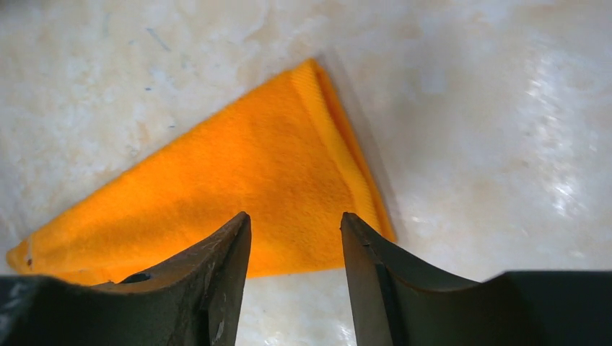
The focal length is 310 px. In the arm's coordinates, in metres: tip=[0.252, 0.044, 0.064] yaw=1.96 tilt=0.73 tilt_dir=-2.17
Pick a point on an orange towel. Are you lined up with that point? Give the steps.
Orange towel: pixel (268, 161)
Spot straight below the gripper: (333, 189)
Error right in the image: about -0.045 m
Error up in the image: about 0.013 m
Image right, in the arm's axes = (cos(yaw), sin(yaw)) = (cos(1.96), sin(1.96)) = (-0.379, 0.925)
Image up, in the arm's axes = (-sin(yaw), cos(yaw)) = (-0.925, -0.379)
Move = error right * image right + error up * image up = -0.045 * (-0.379, 0.925) + 0.013 * (-0.925, -0.379) = (0.005, -0.047) m
Goal = tip + move = (0.252, 0.044) + (0.005, -0.047) = (0.257, -0.003) m
Length of the move = sqrt(0.005^2 + (-0.047)^2) = 0.047 m
Lined up (within 0.02 m)? 0.047 >= 0.02, so no
